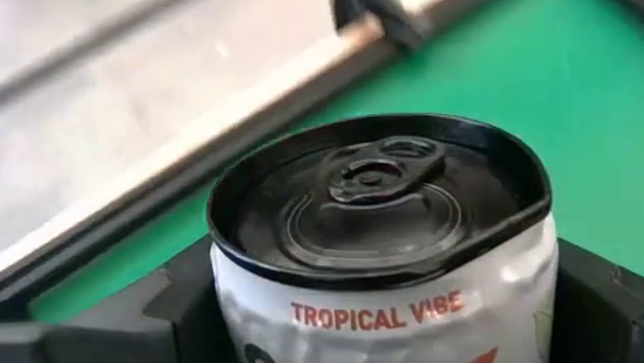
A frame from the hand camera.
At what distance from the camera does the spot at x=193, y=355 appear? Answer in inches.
Approximately 3 in.

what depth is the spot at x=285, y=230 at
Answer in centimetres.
The camera is 8 cm from the spot at x=285, y=230.

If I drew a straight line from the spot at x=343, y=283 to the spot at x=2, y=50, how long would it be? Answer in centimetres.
Around 186 cm.

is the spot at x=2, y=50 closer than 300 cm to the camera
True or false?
True.

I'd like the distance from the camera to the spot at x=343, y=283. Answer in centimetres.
6 cm, roughly.

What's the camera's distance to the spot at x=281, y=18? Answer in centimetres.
It's about 131 cm away.

